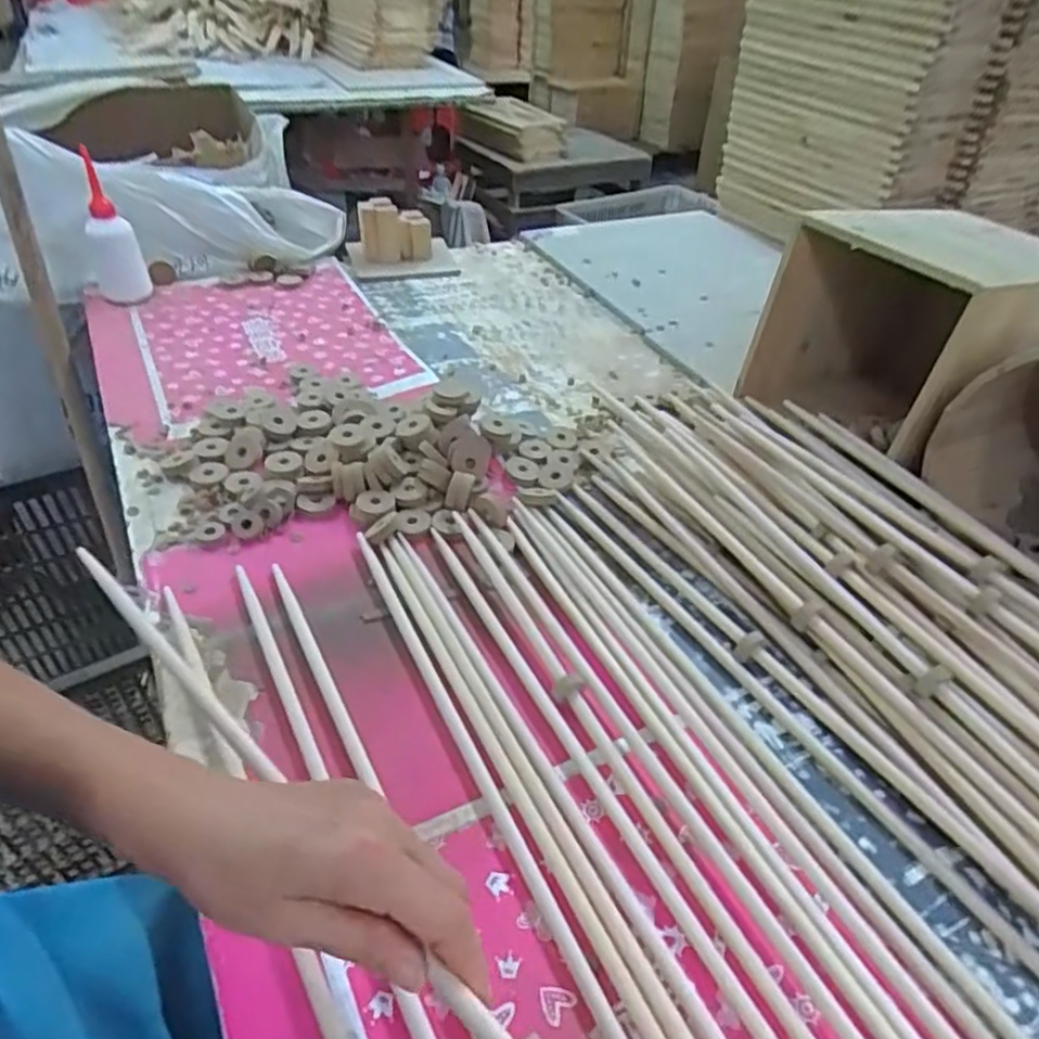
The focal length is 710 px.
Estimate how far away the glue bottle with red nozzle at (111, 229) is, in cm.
94.3
